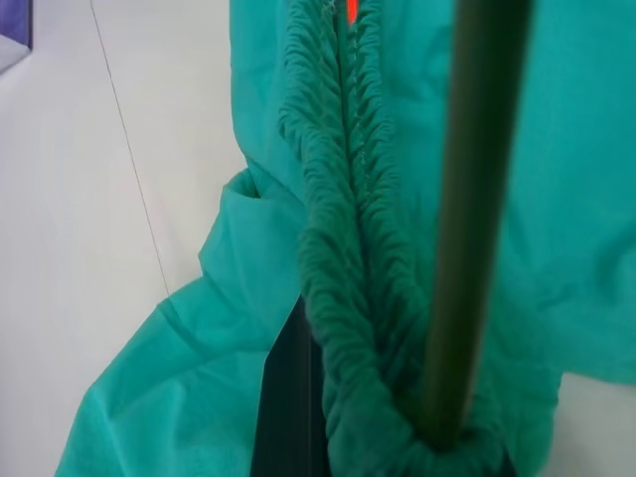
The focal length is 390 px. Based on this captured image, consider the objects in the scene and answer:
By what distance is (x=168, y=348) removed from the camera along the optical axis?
13.8 centimetres

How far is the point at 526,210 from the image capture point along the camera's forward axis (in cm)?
13.8

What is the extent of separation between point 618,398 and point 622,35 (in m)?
0.120

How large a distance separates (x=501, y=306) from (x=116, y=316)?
19.6 cm

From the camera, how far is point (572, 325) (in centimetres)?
12.8

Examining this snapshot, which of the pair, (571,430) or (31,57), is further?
(31,57)

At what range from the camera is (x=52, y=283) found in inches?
9.91

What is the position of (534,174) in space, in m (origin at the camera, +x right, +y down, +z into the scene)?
(0.078, -0.024, 0.140)

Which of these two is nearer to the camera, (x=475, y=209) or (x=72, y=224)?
(x=475, y=209)

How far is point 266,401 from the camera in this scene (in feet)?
0.198

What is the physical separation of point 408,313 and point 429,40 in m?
0.105

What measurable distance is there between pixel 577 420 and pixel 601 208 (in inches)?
2.76

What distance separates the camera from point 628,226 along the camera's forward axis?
0.127m

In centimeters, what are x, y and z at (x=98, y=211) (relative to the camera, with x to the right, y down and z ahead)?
(-13.2, -1.8, 23.8)

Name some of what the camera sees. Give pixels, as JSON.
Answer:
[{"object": "gathered waistband", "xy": [343, 249]}, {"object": "wire", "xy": [467, 198]}]

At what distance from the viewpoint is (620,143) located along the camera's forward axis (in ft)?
0.433

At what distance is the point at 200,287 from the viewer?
14.7cm
